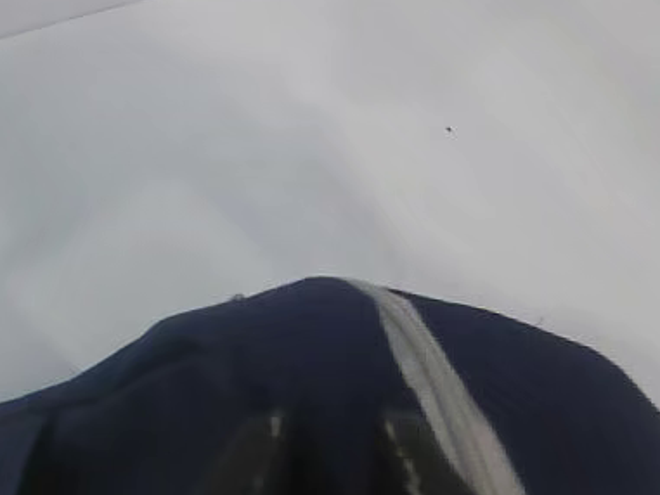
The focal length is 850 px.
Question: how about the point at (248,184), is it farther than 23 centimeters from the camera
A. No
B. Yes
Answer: B

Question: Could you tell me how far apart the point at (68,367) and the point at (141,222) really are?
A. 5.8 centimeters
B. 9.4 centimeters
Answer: B

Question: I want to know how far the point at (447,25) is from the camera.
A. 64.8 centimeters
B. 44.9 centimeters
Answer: A

